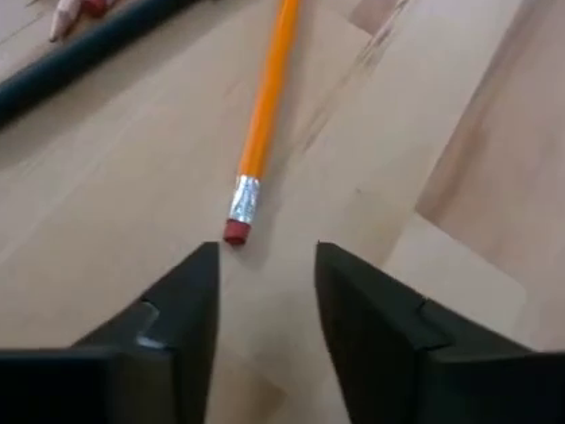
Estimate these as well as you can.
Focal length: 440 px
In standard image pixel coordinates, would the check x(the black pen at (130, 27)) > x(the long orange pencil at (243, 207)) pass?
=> no
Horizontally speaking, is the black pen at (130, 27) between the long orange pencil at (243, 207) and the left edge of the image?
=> yes
